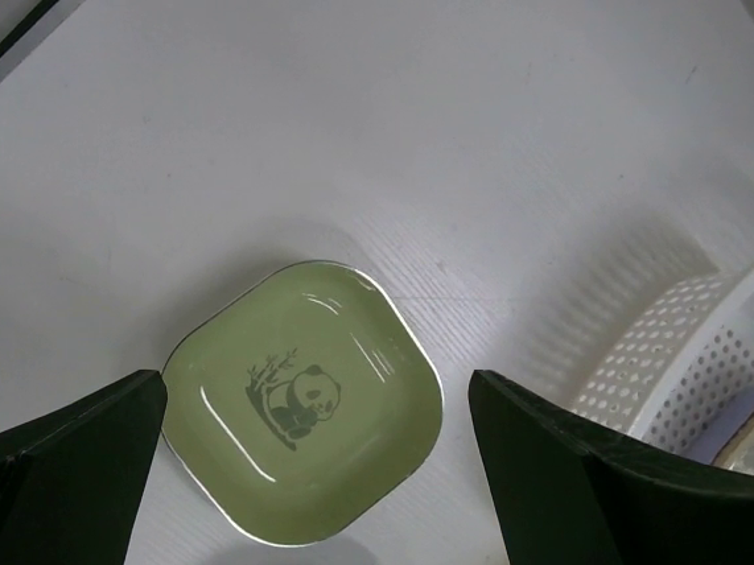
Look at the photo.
Tell me the distance from the viewpoint to the green plate near (307, 396). Report lengths in metres.

It's roughly 0.32 meters from the lens.

How wide does the green plate near (307, 396) measure, in metres?

Maybe 0.15 meters.

